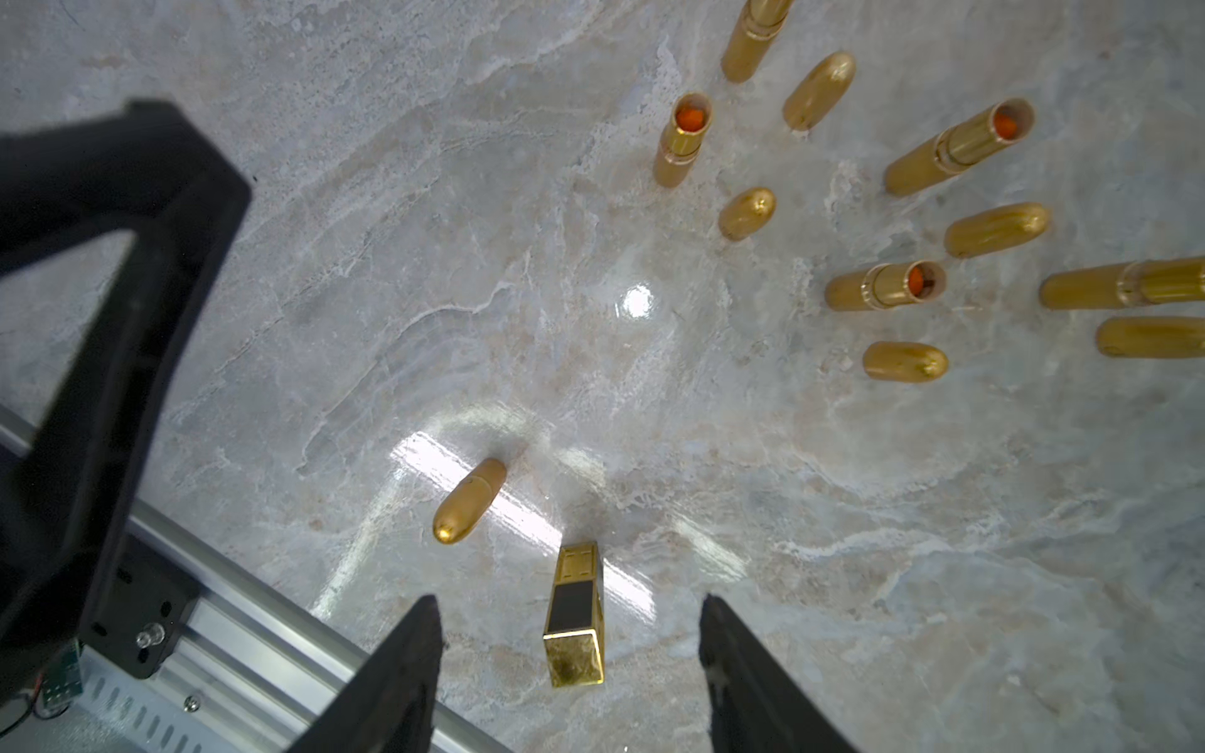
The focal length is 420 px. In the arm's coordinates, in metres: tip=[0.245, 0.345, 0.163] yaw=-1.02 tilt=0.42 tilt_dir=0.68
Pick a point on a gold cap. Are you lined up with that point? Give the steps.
Gold cap: at (813, 98)
Going straight down, the gripper lands at: (594, 458)
Offset right in the picture ≈ 0.104 m
Offset up in the picture ≈ 0.171 m
Picture right, in the arm's axes = (cos(yaw), sin(yaw)) = (cos(-1.02), sin(-1.02)) = (0.523, -0.852)
Picture up, in the arm's axes = (-sin(yaw), cos(yaw)) = (0.852, 0.523)
Move = offset right * picture right + offset up * picture up = 0.104 * (0.523, -0.852) + 0.171 * (0.852, 0.523) = (0.200, 0.001) m
New position = tip + move = (0.245, 0.345) + (0.200, 0.001) = (0.445, 0.346) m
Length of the move = sqrt(0.200^2 + 0.001^2) = 0.200 m
Lined up (within 0.02 m)? 0.200 >= 0.02, so no
